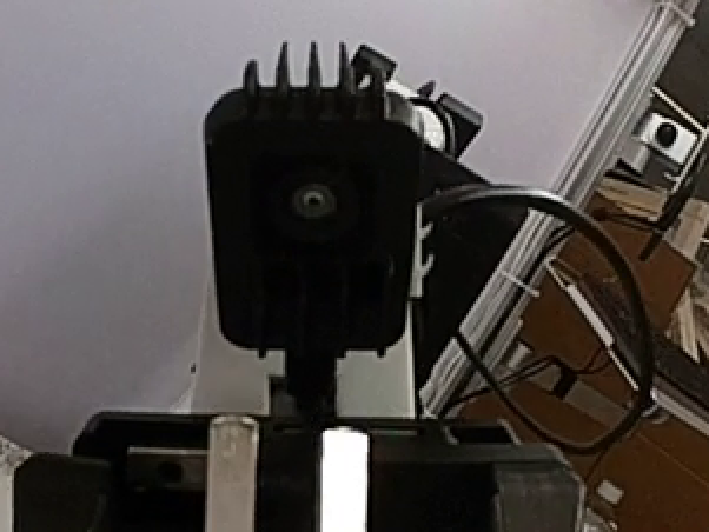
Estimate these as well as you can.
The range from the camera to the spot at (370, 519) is 155 mm.
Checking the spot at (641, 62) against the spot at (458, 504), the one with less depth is the spot at (458, 504).
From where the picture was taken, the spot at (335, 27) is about 725 mm away.
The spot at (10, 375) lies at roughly 716 mm from the camera.
